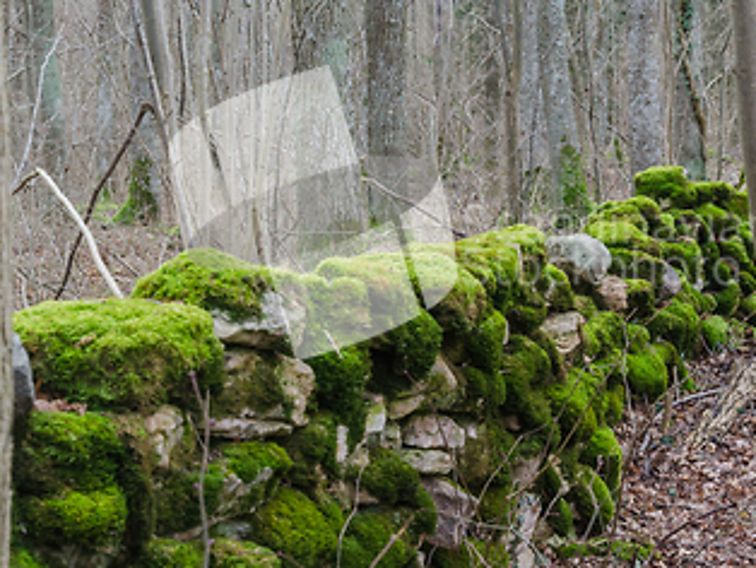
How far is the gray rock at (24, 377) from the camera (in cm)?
176.1
